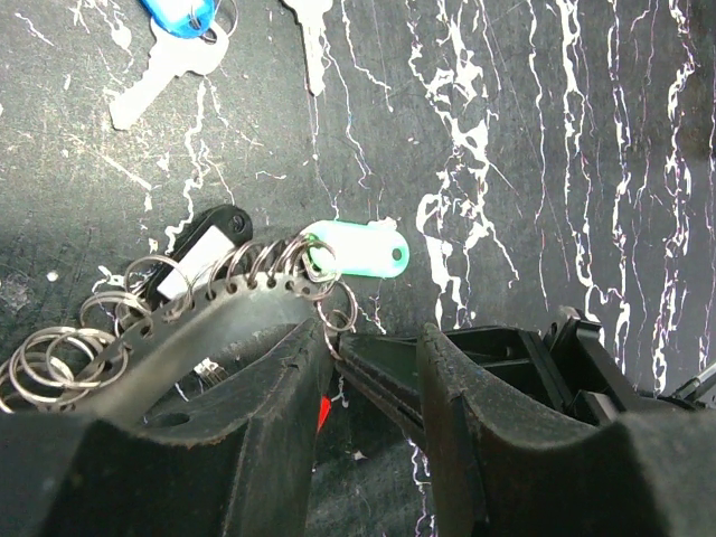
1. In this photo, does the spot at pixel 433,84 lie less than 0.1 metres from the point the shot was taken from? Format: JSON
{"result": false}
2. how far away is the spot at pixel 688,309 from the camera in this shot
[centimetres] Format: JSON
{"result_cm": 44.0}
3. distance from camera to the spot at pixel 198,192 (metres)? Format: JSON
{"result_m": 0.180}
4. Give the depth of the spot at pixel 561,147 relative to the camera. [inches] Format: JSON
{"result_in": 12.0}
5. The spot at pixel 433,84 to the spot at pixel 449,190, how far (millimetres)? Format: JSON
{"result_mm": 53}
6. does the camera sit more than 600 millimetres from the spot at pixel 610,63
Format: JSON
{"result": false}
